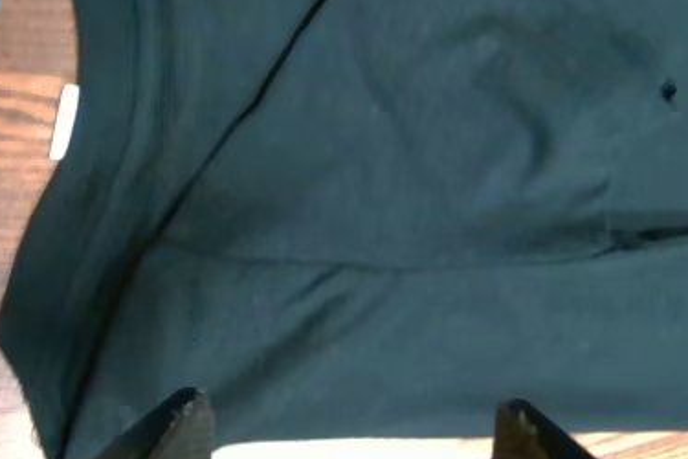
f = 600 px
**How far sideways must you move the gripper to be aligned with the black cloth near <507, 145>? (in centimetres) Round it. Return JSON. Positive means right.**
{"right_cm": 7}

**I need the approach-axis distance from the fingertips to the black cloth near <507, 145>. (in centimetres) Round it. Return JSON.**
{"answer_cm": 18}

